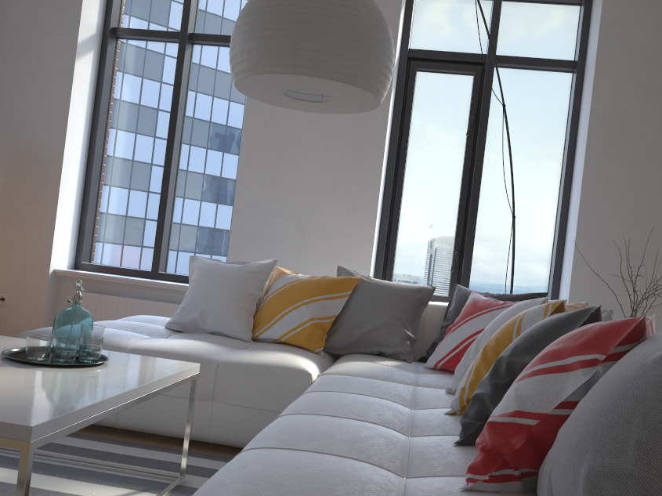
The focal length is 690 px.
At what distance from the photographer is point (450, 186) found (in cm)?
510

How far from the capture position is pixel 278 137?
190 inches

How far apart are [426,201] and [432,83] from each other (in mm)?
877

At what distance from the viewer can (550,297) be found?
4.86 meters

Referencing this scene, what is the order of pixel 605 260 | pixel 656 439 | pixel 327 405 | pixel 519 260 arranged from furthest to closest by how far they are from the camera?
pixel 519 260 → pixel 605 260 → pixel 327 405 → pixel 656 439

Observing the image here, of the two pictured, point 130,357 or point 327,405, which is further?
point 130,357

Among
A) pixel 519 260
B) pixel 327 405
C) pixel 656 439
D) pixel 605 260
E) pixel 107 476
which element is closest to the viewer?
pixel 656 439

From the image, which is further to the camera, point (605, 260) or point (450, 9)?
point (450, 9)

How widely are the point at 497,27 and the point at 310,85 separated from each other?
10.0 ft

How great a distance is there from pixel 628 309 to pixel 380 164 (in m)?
1.86

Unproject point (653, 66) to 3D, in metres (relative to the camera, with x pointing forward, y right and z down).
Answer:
(4.49, 2.08, -1.17)

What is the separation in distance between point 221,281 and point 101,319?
1751 millimetres

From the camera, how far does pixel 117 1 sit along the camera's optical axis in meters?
5.45

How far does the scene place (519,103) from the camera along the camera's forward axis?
5.05 m

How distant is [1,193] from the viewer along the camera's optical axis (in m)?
5.08

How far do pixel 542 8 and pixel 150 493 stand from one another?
4305 millimetres

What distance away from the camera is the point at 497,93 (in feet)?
16.7

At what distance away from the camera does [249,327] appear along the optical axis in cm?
354

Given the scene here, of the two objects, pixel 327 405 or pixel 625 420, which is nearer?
pixel 625 420

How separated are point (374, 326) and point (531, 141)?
90.7 inches

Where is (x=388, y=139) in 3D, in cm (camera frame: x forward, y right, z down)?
(497, 41, -77)

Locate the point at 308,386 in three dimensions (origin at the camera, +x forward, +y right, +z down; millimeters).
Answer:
(2868, -94, 574)

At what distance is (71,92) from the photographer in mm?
5044
